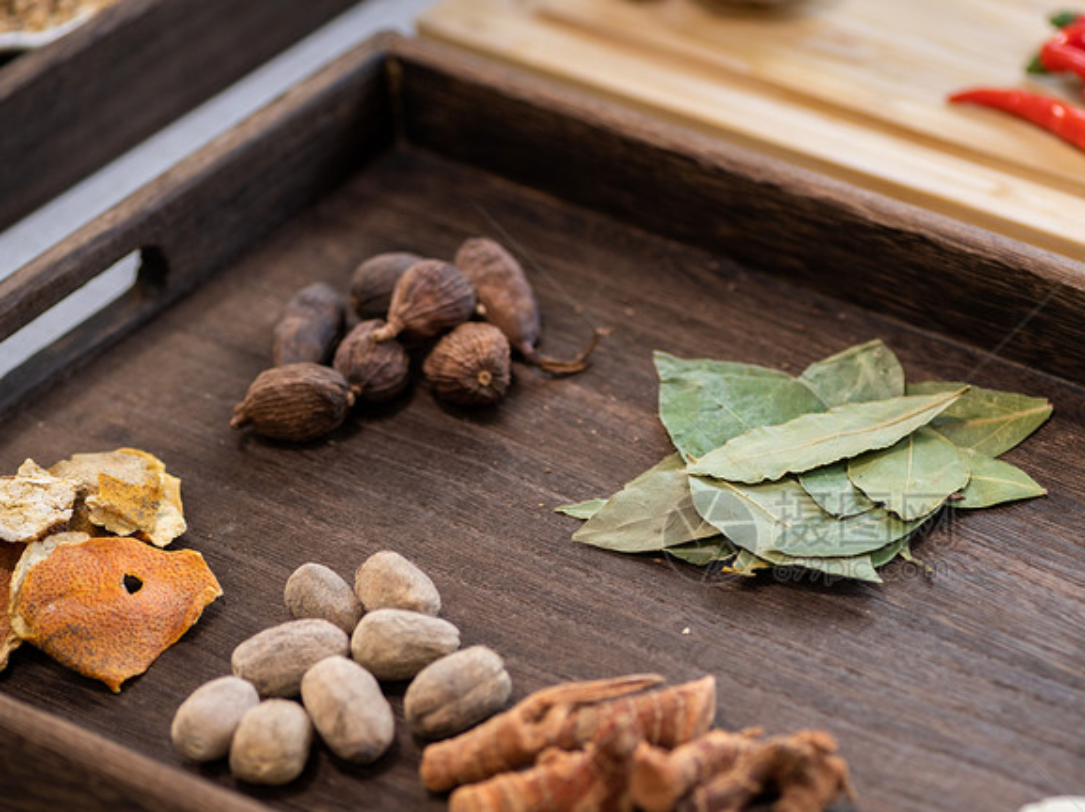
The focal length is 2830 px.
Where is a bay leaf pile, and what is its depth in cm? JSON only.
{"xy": [813, 465], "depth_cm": 74.0}
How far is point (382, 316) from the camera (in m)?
0.797
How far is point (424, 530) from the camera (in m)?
0.740
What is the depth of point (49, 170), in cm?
88.5
